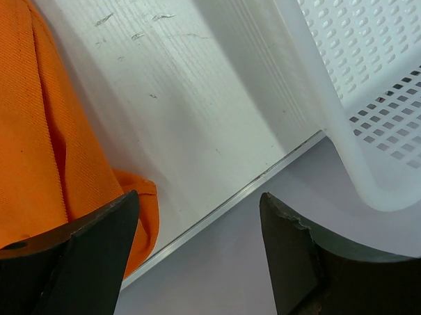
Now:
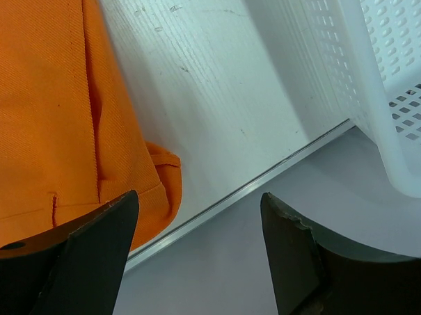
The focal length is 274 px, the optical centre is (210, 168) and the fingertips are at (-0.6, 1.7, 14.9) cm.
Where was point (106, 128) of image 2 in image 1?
[72, 173]
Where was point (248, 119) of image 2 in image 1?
[222, 138]
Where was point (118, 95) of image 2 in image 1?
[82, 137]
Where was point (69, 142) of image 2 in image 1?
[37, 188]
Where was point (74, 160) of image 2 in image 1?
[43, 205]
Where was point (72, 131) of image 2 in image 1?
[38, 176]
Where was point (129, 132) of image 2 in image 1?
[96, 172]
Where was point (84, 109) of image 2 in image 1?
[47, 155]
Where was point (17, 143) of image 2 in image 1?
out of view
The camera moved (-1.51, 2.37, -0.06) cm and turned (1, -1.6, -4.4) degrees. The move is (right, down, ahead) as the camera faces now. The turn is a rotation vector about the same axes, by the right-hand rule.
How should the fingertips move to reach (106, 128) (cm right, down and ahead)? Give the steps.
Same point in image 1: (72, 173)
Lens distortion: small
Without the rotation = (72, 173) rotated by (-1, 1.6, 4.4) degrees = (81, 168)
Shift in y = 168 - 128 = 40 px
Pixels from centre = 168 - 168 = 0 px
Depth = (focal length * move down - pixels from centre * move ahead) / shift = (274 * 2.37 - 0 * (-0.06)) / 40 = (649.38 - 0) / 40 = 649.38 / 40 = 16.2 cm
Right of the camera = (x - centre x) * depth / focal length = (106 - 210) * 16.2 / 274 = -6.1 cm
Down from the camera = (y - centre y) * depth / focal length = (128 - 168) * 16.2 / 274 = -2.4 cm
From the fingertips = (right, down, depth) - fingertips = (-6.1, -2.4, 16.2) - (-0.6, 1.7, 14.9) = (-5.5, -4.1, 1.3) cm
Between the fingers? no
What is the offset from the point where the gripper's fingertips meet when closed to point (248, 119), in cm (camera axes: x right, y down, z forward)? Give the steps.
Same point in image 1: (222, 138)
Lens distortion: small
Without the rotation = (222, 138) rotated by (-1, 1.6, 4.4) degrees = (232, 144)
Shift in y = 144 - 119 = 25 px
Pixels from centre = 144 - 168 = -24 px
Depth = (focal length * move down - pixels from centre * move ahead) / shift = (274 * 2.37 - (-24) * (-0.06)) / 25 = (649.38 - 1.44) / 25 = 647.94 / 25 = 25.9 cm
Right of the camera = (x - centre x) * depth / focal length = (248 - 210) * 25.9 / 274 = 3.6 cm
Down from the camera = (y - centre y) * depth / focal length = (119 - 168) * 25.9 / 274 = -4.6 cm
From the fingertips = (right, down, depth) - fingertips = (3.6, -4.6, 25.9) - (-0.6, 1.7, 14.9) = (4.2, -6.3, 11.0) cm
Between the fingers? no
